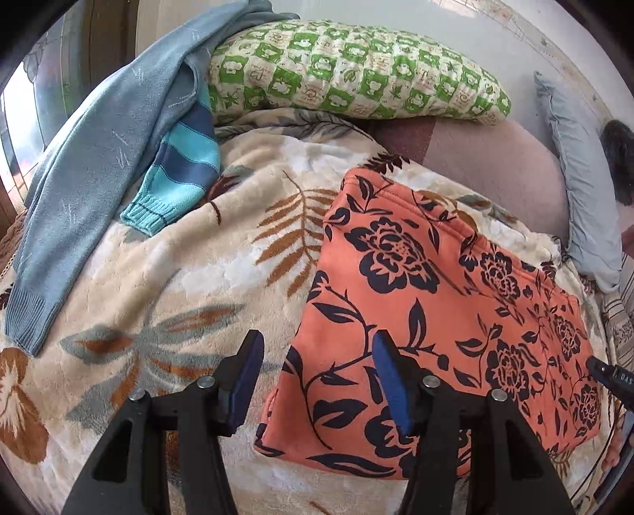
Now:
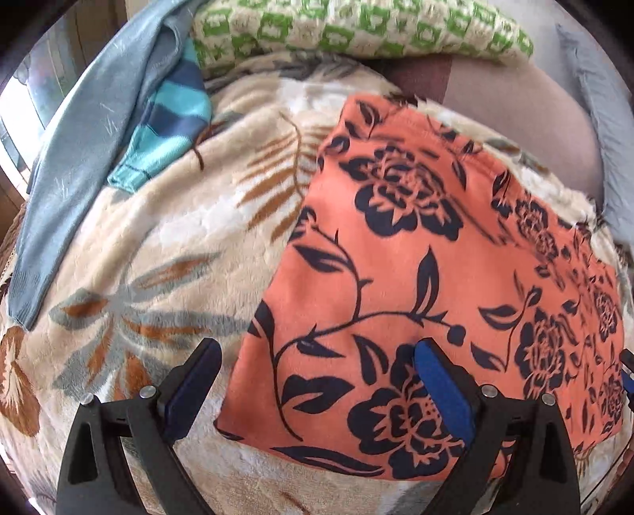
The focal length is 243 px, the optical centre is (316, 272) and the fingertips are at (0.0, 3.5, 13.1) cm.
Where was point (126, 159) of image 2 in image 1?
[139, 198]
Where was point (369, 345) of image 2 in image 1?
[376, 374]
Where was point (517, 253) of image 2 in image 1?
[480, 300]
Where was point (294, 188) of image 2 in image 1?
[303, 249]
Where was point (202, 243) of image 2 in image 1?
[227, 294]
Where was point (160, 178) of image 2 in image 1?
[179, 227]
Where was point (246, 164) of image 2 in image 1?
[258, 222]
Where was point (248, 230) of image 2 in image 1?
[267, 286]
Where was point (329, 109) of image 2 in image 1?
[326, 170]
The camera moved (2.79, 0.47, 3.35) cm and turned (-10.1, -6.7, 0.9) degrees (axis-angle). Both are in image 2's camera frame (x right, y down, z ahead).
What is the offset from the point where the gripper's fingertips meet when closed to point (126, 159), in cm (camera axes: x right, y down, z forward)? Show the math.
Match in image 1: (139, 198)
Lens distortion: too large to triangulate
Depth by eye ≈ 17.1 cm
Right of the camera ≈ -19.3 cm
Down from the camera ≈ -11.5 cm
Offset = (right, down, depth) − fingertips = (-19.3, -11.5, 17.1) − (0.0, 3.5, 13.1) = (-19.3, -15.0, 4.0) cm
Between the fingers? no
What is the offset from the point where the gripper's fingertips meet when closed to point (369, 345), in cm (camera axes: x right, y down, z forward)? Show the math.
Match in image 1: (376, 374)
Lens distortion: too large to triangulate
Depth by eye ≈ 10.0 cm
Right of the camera ≈ 2.3 cm
Down from the camera ≈ 3.2 cm
Offset = (right, down, depth) − fingertips = (2.3, 3.2, 10.0) − (0.0, 3.5, 13.1) = (2.3, -0.3, -3.1) cm
Between the fingers? maybe
